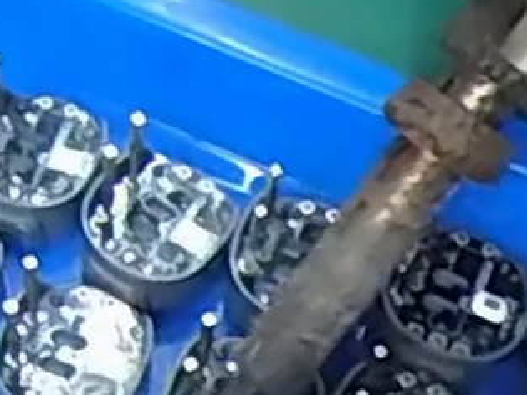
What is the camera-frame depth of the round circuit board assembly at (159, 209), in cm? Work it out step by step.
Opposite edges: (108, 159), (214, 259)
Real span parallel to the image plane ≈ 2.6 cm
Apparent span = sqrt((214 - 108)^2 + (259 - 159)^2) = 146 px
Focal length ≈ 1300 px
Distance = focal length * real span / apparent span = 1300 * 2.6 / 146 = 23.2 cm
